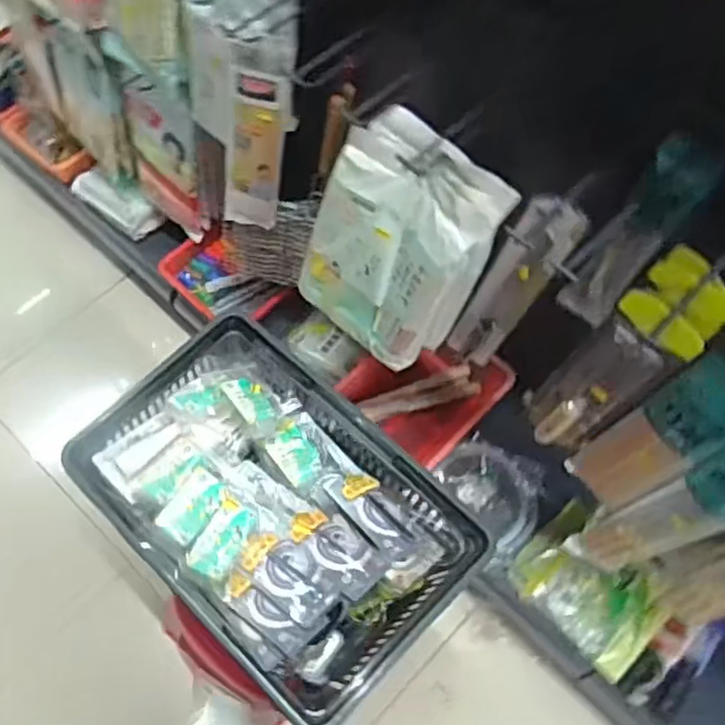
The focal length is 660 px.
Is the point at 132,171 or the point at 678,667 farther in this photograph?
the point at 132,171

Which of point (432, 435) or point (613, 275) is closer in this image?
point (613, 275)

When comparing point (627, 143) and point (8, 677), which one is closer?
point (627, 143)

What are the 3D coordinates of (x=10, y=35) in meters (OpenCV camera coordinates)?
(-0.838, -0.769, 1.521)

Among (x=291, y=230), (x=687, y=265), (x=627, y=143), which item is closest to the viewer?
(x=687, y=265)

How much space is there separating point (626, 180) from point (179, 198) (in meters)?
0.827

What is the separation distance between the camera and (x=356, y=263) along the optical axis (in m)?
0.984

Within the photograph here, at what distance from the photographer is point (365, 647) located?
2.534 ft

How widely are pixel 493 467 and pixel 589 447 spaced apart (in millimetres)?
387

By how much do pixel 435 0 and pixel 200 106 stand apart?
40.9cm

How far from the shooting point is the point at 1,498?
55.08 inches

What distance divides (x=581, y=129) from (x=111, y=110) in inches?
32.95

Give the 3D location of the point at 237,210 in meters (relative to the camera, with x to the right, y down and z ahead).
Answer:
(-0.230, -0.265, 1.179)

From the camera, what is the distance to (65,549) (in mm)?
1414

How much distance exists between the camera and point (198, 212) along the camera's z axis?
1403mm

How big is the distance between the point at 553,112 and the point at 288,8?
0.443m

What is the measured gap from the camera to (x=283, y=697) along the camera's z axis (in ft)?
2.208

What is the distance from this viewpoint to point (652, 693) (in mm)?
1210

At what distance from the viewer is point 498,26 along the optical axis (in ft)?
3.732

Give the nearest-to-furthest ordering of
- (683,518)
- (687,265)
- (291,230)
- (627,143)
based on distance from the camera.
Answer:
(687,265), (683,518), (627,143), (291,230)

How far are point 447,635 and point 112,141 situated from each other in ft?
4.061

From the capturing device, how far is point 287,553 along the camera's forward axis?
2.421 ft

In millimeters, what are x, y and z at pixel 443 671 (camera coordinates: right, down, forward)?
(165, 661, 1379)
